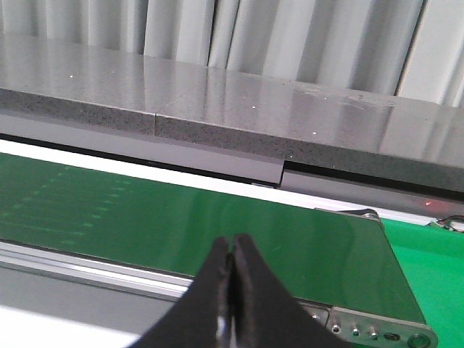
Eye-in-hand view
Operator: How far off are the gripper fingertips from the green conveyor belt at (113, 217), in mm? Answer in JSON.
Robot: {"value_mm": 258}
